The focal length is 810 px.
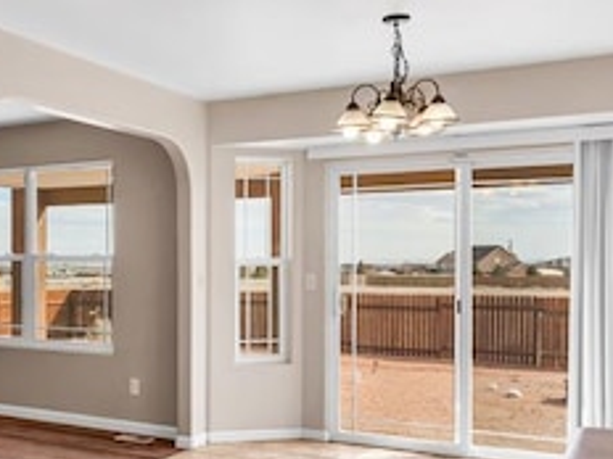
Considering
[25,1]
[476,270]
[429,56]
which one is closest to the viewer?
[25,1]

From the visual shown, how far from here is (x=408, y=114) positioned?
12.7ft

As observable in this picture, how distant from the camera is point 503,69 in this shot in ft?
17.3

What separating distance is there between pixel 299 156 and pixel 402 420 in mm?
2020

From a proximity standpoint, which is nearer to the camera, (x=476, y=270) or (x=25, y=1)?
(x=25, y=1)

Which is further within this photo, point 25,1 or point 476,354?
point 476,354

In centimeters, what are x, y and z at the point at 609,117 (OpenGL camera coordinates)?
(163, 62, -520)

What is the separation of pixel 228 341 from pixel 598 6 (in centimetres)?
311

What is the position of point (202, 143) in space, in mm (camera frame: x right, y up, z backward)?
(-769, 612, -5837)

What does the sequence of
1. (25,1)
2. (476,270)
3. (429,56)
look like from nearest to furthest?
(25,1) → (429,56) → (476,270)

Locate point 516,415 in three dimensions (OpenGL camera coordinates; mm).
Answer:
(1307, -1235, -5772)

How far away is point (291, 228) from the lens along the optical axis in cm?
614

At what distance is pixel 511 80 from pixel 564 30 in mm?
746

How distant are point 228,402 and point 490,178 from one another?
2.33 metres

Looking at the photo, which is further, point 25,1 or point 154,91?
point 154,91

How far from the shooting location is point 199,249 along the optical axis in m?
5.74

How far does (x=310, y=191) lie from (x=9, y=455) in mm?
2855

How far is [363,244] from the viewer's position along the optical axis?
6054 millimetres

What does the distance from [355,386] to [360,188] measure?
142cm

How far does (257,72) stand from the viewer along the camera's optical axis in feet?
16.7

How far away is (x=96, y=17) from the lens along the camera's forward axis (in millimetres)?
3781

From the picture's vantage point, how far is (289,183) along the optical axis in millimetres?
6150

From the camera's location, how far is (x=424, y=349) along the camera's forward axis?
5916mm
